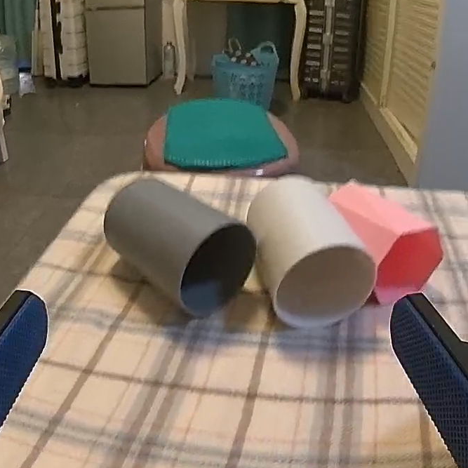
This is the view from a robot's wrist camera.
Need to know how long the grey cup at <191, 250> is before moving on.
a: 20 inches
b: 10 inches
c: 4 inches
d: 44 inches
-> c
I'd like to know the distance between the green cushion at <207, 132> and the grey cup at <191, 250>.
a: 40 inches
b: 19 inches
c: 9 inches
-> b
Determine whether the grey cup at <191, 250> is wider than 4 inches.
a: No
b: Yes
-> a
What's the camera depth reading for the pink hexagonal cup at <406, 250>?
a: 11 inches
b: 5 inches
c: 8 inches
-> a
